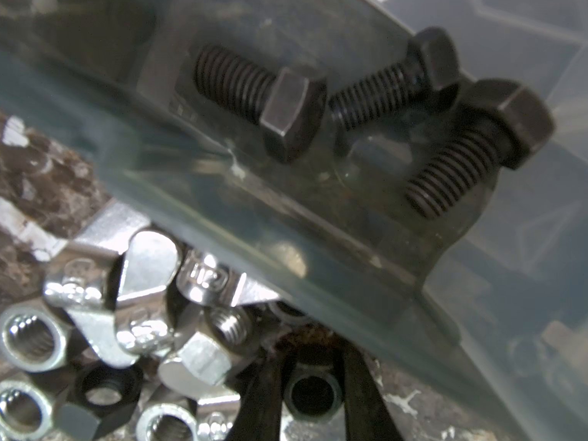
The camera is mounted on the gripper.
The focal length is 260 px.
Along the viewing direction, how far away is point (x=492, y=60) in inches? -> 2.9
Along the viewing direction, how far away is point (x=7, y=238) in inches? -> 4.0
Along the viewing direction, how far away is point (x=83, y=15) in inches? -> 3.3
